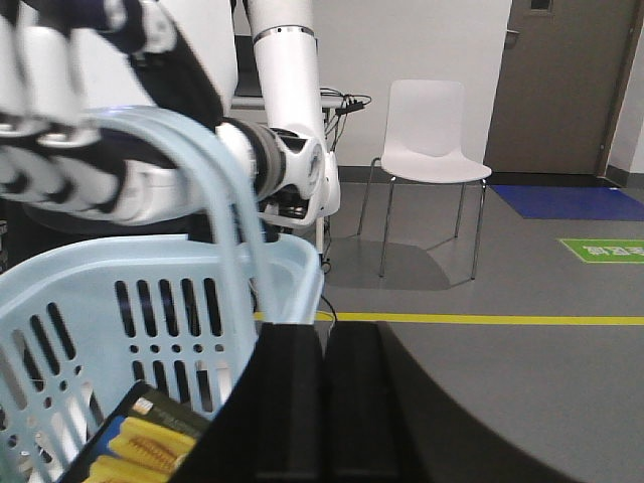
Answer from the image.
Find the difference in distance from the camera, the white chair at pixel (x=428, y=132) versus the light blue basket at pixel (x=152, y=277). (in centimeters) Answer: 203.5
Tell me the distance between the camera and the spot at pixel (x=440, y=137). (in centimeters) Answer: 241.1
How far does the camera sit from the spot at pixel (x=12, y=436) in centimeters? Answer: 31.7
